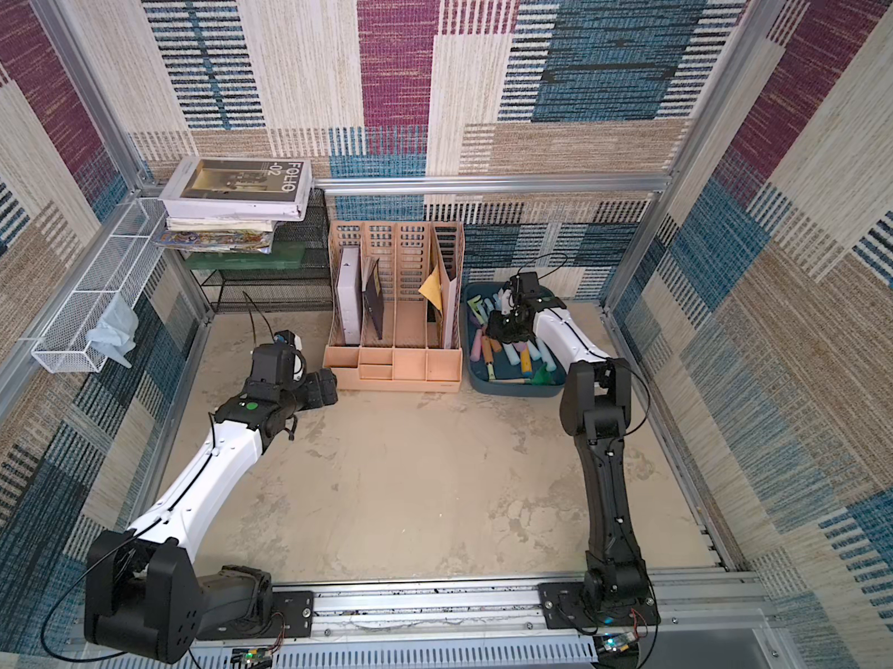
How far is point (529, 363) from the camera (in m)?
1.068
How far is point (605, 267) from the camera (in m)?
1.186
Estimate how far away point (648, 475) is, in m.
0.913
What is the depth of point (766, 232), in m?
0.745
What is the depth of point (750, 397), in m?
0.792
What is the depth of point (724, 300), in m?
0.847
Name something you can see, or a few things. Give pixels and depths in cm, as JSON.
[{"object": "pink plastic desk organizer", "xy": [397, 292], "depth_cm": 122.1}, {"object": "white book in organizer", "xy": [350, 286], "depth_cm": 98.4}, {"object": "dark thin book", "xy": [374, 293], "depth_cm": 114.1}]
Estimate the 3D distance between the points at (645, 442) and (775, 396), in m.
0.273
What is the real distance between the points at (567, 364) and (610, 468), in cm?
17.7
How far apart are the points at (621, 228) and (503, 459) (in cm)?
66.8
